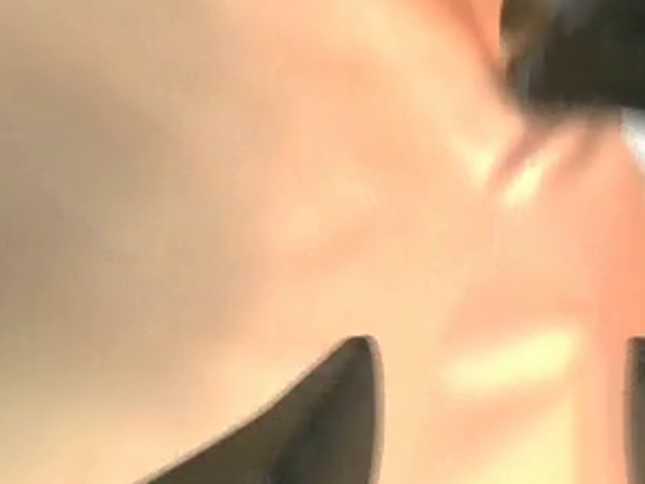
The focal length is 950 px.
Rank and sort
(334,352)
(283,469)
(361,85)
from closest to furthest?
1. (283,469)
2. (334,352)
3. (361,85)

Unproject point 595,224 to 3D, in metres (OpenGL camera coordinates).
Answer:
(0.070, 0.005, -0.238)

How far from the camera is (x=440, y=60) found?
229 millimetres

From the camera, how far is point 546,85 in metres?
0.222

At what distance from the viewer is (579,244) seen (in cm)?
23.7

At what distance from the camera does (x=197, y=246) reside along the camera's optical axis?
232 mm

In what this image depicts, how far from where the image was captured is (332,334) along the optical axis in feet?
0.774

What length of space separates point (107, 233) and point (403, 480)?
3.55 inches

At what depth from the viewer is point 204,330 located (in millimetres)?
234

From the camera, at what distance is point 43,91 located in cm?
22.1

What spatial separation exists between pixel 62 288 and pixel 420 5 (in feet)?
0.342

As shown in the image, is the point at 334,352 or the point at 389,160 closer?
the point at 334,352

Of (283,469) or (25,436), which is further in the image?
(25,436)

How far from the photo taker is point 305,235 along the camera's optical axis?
9.21 inches

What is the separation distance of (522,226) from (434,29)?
5.3cm

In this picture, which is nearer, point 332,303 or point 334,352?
point 334,352

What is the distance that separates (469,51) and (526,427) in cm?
9.5

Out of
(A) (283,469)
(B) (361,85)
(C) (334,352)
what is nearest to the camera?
(A) (283,469)

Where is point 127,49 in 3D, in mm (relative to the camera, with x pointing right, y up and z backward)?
(-42, 43, -224)

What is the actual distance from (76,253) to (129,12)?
0.055m

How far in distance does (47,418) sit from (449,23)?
5.16 inches

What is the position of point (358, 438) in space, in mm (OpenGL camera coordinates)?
(5, -26, -129)

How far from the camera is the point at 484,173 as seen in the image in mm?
234
